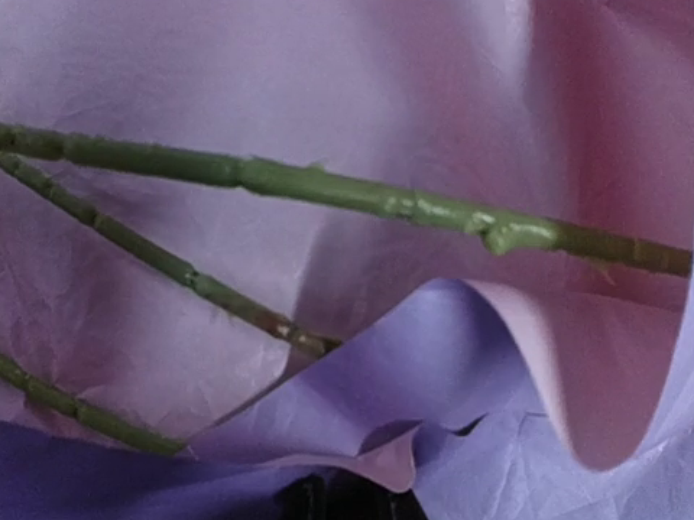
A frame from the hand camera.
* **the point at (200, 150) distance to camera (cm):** 11.9
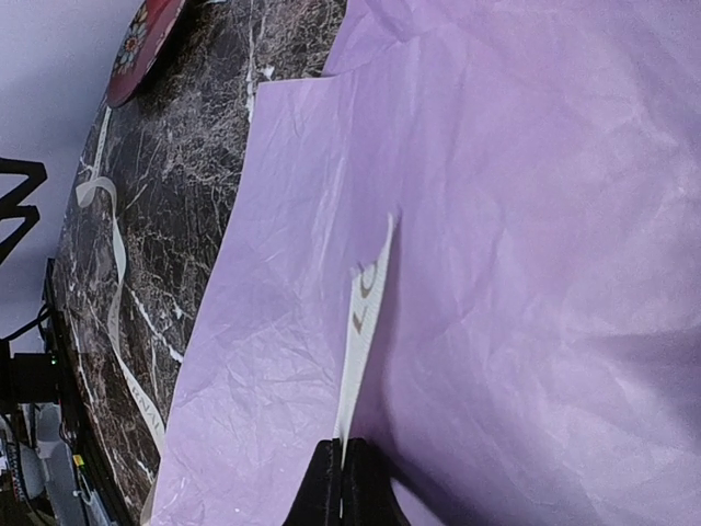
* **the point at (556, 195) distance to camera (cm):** 9.5
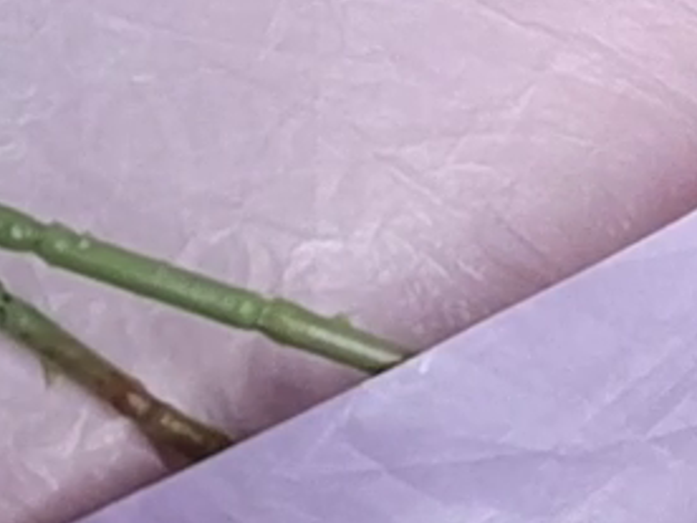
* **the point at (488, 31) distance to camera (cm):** 14.1
